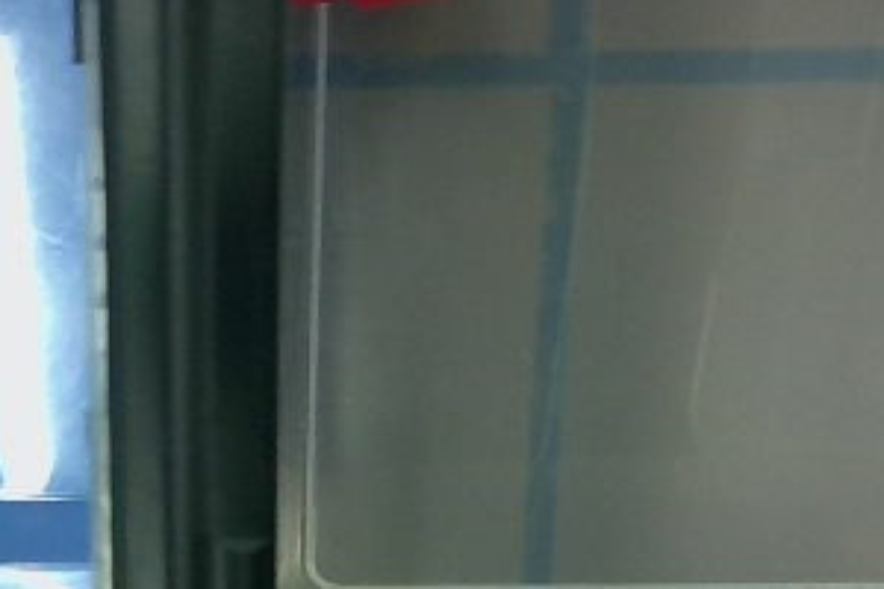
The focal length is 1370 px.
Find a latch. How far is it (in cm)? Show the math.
Location: (187, 222)
Edge pixels: (96, 200), (279, 195)
Size in the image = sqrt((279 - 96)^2 + (200 - 195)^2) = 183 px
Physical size: about 3.3 cm
Distance = focal length * physical size / size in the image = 1370 * 3.3 / 183 = 24.7 cm
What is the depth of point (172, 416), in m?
0.256
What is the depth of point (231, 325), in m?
0.256
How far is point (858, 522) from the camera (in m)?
0.459
